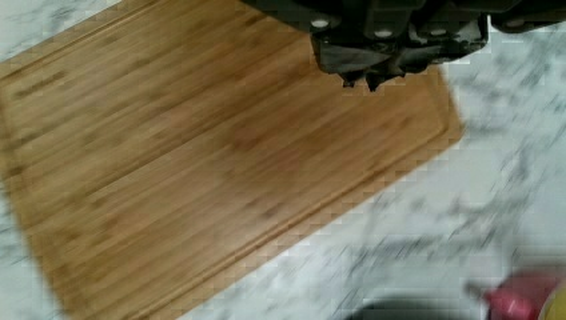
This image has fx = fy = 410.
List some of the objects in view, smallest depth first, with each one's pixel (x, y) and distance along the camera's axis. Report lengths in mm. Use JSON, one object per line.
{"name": "red object", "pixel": [523, 295], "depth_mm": 377}
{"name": "wooden cutting board", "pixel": [156, 154], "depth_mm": 390}

